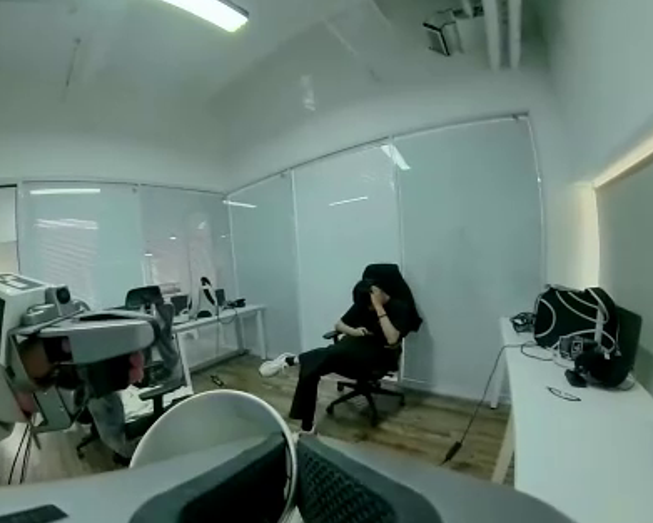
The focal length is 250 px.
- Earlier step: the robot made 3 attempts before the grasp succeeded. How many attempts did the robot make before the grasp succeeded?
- 3 attempts
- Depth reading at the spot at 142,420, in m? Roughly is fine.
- About 1.0 m.
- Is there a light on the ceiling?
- Yes, there is a bright light on the ceiling near the top of the picture.
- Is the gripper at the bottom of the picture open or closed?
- The two dark fingers look closed or nearly closed, with their tips close together.
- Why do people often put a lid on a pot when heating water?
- A lid keeps the heat in, so the water boils faster.
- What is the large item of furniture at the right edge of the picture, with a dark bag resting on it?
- It is a white table.
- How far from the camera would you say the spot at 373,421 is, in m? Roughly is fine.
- About 1.6 m.
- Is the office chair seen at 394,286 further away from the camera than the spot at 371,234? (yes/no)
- No.
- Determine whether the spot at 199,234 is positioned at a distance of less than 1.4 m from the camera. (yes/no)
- No.
